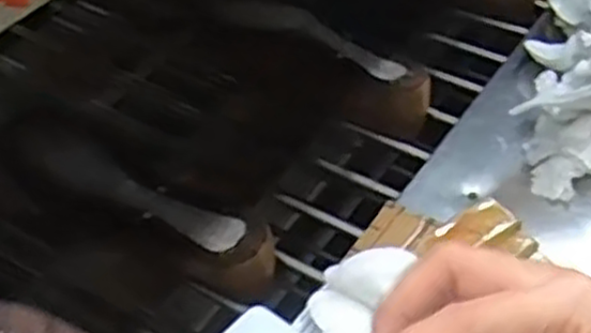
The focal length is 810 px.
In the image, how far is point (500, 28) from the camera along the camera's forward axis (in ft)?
3.373

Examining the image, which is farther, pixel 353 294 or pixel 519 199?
pixel 519 199

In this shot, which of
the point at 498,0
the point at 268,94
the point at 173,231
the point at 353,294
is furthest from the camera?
the point at 268,94

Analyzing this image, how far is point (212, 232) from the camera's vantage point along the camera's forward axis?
0.715m

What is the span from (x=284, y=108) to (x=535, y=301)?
2.958 feet

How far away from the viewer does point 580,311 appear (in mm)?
251

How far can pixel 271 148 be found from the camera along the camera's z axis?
116.5 cm

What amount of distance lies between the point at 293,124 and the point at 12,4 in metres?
0.817

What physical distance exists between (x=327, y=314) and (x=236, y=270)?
11.0 cm

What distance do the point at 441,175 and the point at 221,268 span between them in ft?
0.765

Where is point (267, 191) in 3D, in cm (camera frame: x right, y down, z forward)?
(-4.1, 3.6, 118.8)

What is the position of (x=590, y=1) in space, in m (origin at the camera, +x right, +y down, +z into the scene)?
(0.300, -0.168, 0.817)

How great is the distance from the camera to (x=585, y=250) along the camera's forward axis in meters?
0.699

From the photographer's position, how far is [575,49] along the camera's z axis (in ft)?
2.744

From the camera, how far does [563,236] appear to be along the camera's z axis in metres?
0.713

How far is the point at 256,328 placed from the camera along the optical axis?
52.4cm

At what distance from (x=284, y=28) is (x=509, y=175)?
315mm

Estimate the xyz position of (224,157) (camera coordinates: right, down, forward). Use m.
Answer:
(-0.104, -0.012, 1.194)

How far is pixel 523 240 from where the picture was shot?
664 millimetres

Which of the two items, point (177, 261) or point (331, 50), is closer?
point (177, 261)

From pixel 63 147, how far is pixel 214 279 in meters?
0.196

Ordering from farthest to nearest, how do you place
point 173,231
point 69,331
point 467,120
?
point 467,120 → point 173,231 → point 69,331

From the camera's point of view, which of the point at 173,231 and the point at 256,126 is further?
the point at 256,126
